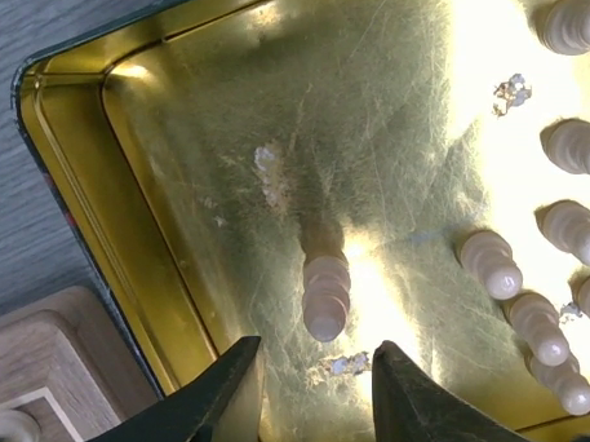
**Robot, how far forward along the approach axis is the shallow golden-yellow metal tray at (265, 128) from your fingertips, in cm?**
6.8

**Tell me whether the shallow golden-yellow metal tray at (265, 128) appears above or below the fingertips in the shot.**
above

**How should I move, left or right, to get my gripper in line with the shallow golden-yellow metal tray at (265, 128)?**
left

